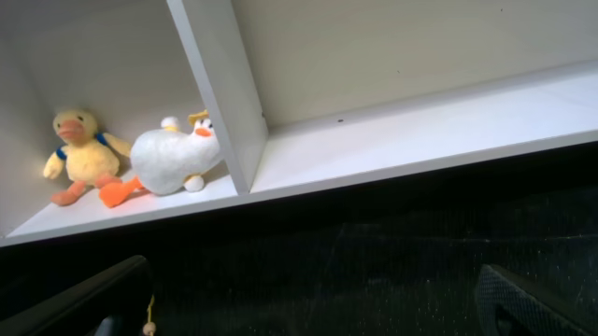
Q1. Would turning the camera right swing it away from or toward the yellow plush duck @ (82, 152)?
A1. Away from

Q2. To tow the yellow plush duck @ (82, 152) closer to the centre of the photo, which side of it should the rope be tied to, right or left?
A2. Right

